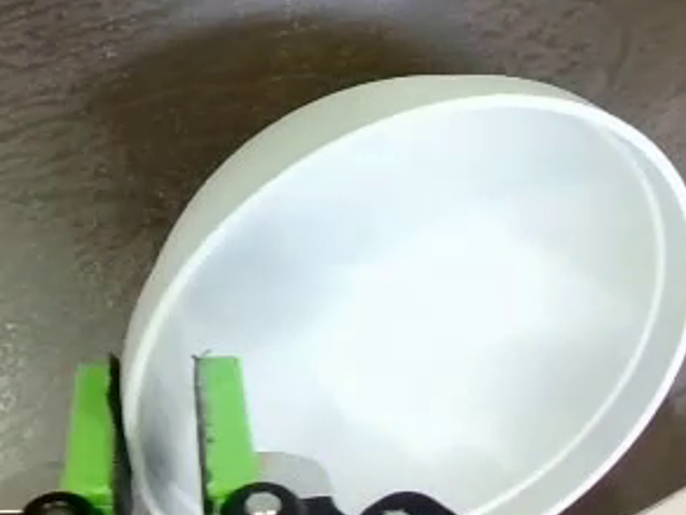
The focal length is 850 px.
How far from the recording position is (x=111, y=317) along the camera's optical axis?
0.184 meters

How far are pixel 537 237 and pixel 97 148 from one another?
0.093m

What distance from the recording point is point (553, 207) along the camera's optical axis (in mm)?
172

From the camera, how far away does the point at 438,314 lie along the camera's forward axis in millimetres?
186

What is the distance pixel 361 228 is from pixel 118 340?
2.44 inches

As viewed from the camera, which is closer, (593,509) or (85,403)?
(85,403)

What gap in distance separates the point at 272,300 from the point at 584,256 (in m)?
0.067

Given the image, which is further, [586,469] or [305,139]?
[586,469]

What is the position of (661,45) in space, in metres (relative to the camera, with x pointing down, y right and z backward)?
(-0.050, 0.080, -0.196)

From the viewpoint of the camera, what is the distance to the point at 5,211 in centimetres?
16.4

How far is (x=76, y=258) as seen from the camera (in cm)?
17.4

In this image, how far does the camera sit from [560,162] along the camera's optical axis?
0.164 m

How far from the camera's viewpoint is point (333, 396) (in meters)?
0.186

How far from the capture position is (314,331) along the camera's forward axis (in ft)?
0.589

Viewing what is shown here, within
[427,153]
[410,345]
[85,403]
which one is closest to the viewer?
[85,403]

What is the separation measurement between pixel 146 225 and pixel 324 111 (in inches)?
2.14

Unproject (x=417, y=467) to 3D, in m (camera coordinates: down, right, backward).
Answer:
(0.049, 0.018, -0.195)

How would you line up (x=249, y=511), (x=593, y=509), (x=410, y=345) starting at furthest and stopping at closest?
(x=593, y=509), (x=410, y=345), (x=249, y=511)

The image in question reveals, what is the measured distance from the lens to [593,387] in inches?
7.61

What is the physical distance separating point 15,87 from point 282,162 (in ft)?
0.192

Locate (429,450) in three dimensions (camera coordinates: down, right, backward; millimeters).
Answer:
(45, 21, -195)

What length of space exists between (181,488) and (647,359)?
0.106 m

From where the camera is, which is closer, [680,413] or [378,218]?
[378,218]
